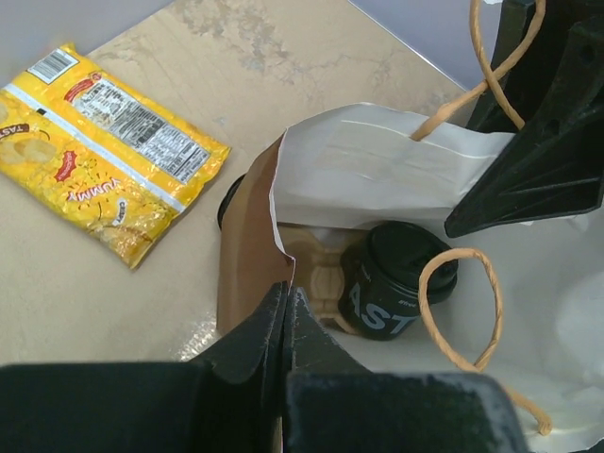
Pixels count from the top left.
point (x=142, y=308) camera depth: 37cm
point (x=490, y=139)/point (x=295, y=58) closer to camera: point (x=490, y=139)
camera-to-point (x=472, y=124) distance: 21cm
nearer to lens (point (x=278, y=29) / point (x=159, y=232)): point (x=159, y=232)
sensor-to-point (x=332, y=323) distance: 38cm
